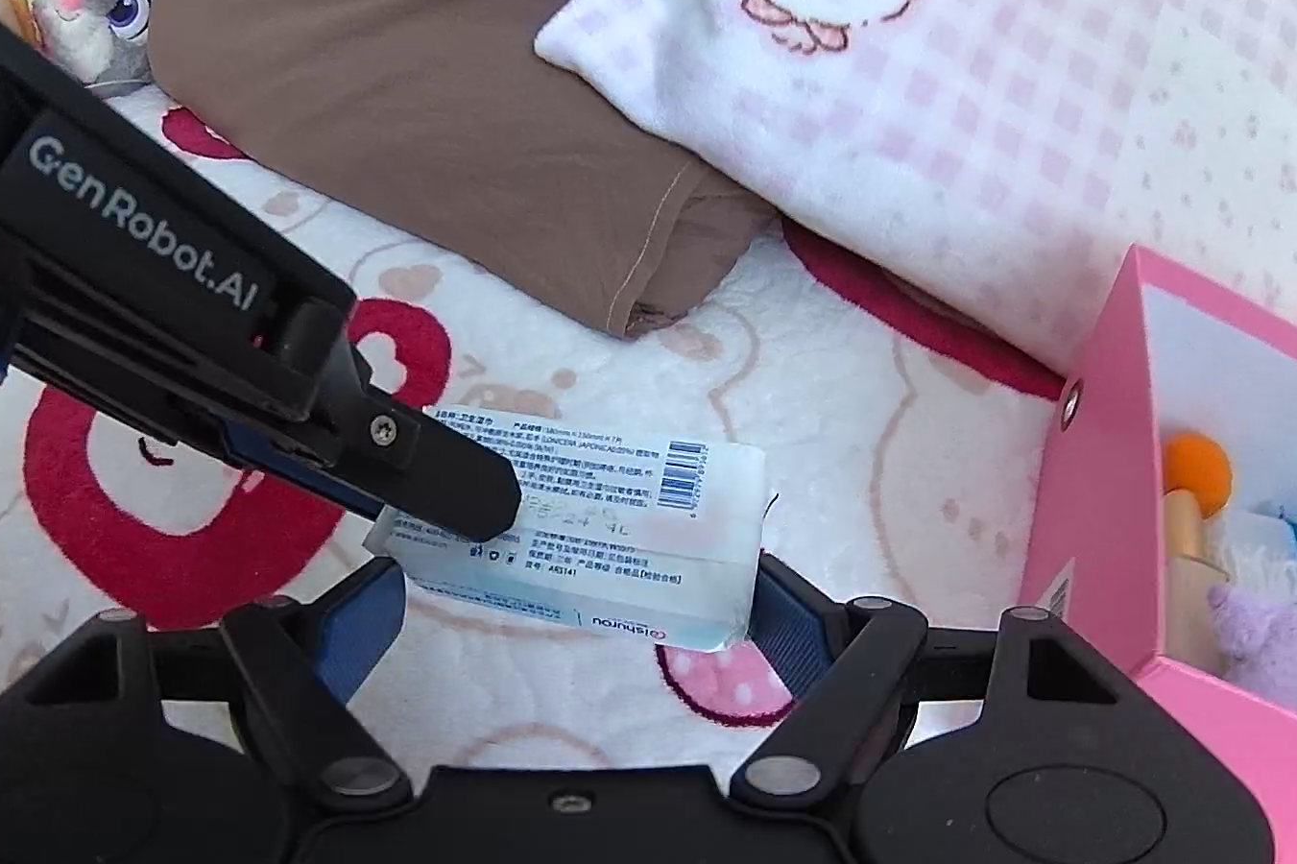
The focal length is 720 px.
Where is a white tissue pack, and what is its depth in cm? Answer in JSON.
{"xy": [636, 538], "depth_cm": 12.7}
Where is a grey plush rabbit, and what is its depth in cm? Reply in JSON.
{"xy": [87, 5], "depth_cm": 51.9}
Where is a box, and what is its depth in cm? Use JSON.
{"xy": [1176, 355], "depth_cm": 23.7}
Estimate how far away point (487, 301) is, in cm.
36.9
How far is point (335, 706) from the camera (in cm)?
6.8
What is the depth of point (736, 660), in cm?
23.3
